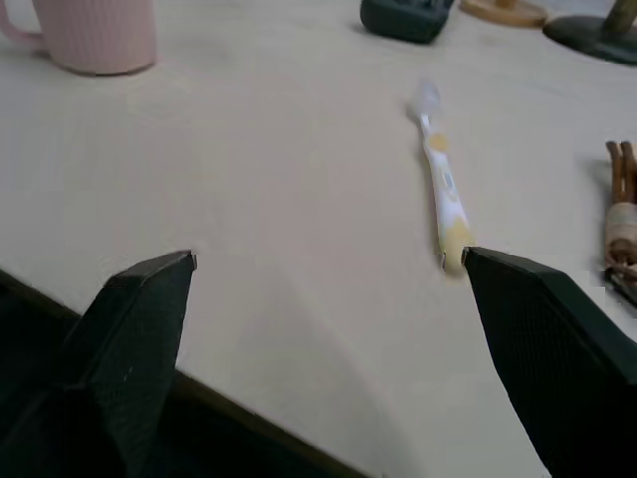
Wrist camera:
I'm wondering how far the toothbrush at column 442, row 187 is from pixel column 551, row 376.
7.3 inches
